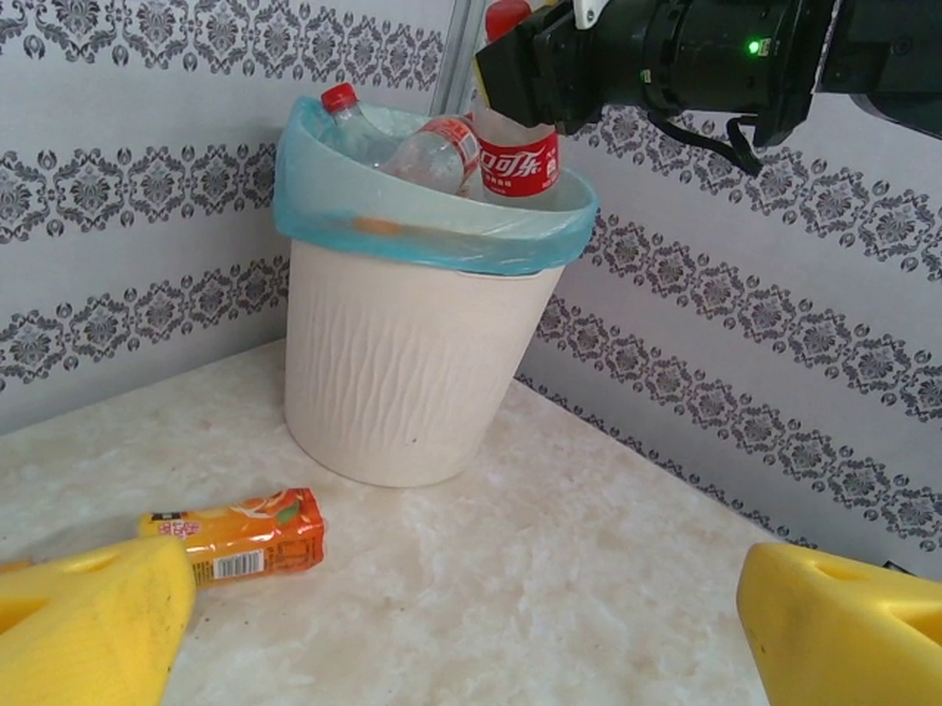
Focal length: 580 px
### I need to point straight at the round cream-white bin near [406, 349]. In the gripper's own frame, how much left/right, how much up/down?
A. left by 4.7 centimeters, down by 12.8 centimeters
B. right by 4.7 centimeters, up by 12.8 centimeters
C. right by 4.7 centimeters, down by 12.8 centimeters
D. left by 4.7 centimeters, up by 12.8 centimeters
A

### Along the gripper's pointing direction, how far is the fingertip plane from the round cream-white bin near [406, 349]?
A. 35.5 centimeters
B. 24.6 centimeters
A

